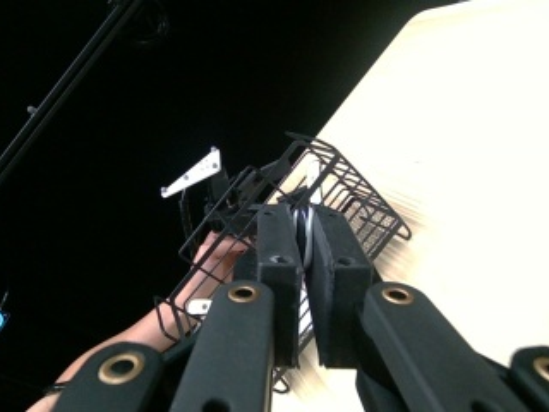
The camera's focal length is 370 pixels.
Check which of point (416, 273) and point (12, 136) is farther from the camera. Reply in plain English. That would be point (12, 136).
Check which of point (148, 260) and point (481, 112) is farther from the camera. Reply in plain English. That would be point (148, 260).
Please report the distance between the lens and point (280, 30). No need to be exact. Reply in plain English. 43 inches or so.
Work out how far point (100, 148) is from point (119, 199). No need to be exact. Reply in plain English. About 7 inches, straight-line.
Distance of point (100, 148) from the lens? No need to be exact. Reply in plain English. The depth is 40 inches.
